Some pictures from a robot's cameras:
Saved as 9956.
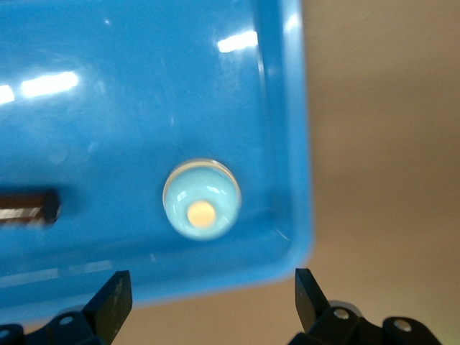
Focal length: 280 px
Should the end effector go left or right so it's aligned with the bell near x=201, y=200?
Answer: left
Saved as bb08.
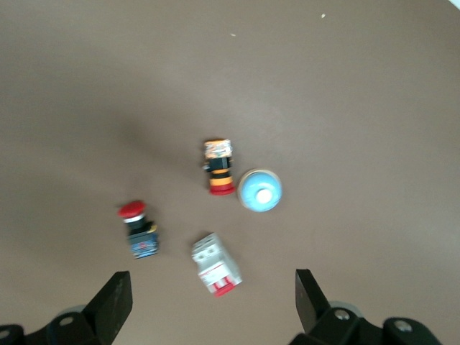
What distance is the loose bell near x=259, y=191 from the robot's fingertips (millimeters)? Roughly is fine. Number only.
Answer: 232
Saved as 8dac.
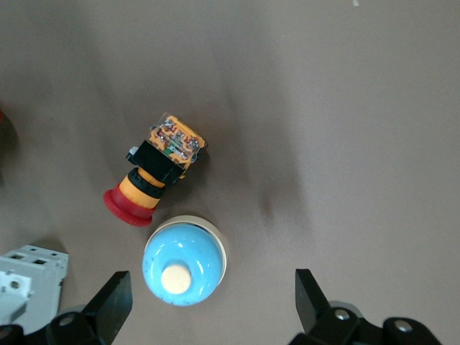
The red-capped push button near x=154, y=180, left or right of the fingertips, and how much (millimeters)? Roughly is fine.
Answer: 41 to the left
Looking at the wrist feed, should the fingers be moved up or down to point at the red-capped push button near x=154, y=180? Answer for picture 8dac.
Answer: up
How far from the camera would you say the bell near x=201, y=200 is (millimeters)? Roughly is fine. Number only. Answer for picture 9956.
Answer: 209
